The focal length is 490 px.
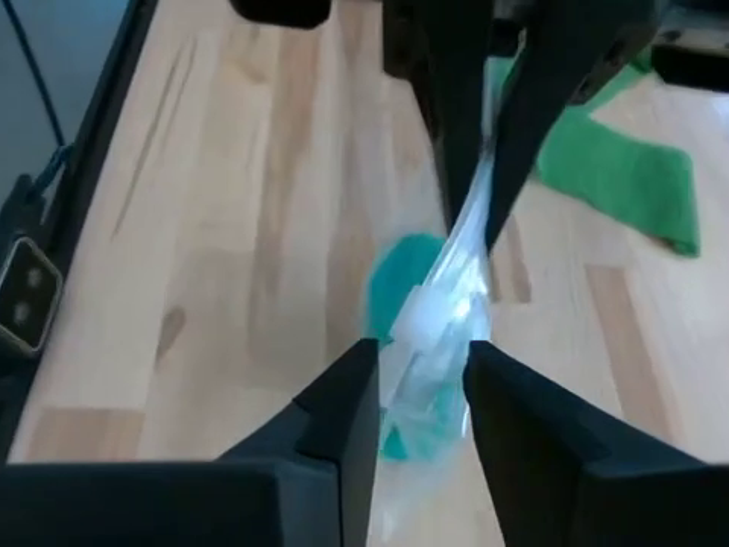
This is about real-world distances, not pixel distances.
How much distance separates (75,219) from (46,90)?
0.363 ft

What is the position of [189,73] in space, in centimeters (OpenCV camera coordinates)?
(-12.7, -14.5, 35.9)

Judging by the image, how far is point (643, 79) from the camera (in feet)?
1.50

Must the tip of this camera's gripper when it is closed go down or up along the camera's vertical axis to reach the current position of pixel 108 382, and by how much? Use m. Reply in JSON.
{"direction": "down", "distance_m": 0.035}

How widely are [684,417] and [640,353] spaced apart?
0.04 metres

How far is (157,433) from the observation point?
0.777 ft

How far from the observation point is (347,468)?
64 mm

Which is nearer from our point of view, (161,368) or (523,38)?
(523,38)

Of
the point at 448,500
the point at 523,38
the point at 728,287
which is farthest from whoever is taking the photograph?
the point at 728,287

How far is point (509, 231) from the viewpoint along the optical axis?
13.25 inches

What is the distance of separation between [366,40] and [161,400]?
326 millimetres

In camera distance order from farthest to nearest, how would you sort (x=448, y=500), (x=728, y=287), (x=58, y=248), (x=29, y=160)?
(x=728, y=287) → (x=29, y=160) → (x=58, y=248) → (x=448, y=500)

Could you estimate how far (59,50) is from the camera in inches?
13.73

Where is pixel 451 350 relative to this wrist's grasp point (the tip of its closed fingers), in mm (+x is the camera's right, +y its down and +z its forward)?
(9, 2, 22)

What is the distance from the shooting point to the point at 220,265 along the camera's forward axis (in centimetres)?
28.7

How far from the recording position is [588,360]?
0.970ft

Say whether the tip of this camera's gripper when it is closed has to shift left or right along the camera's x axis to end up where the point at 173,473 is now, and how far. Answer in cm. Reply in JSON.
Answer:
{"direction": "left", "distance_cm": 2.8}

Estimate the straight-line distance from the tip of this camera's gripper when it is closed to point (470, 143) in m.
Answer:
0.06

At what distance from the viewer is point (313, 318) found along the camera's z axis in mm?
280

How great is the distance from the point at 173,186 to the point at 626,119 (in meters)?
0.38

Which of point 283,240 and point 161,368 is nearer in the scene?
point 161,368

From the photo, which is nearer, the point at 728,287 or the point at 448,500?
the point at 448,500

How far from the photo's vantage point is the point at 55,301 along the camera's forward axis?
248 millimetres

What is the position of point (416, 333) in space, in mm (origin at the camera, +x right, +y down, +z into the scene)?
(14, 15, 126)

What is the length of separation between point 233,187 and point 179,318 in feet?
0.31

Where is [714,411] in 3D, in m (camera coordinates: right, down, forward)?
(0.216, 0.085, 0.293)

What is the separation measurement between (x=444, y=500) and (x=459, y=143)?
0.607 ft
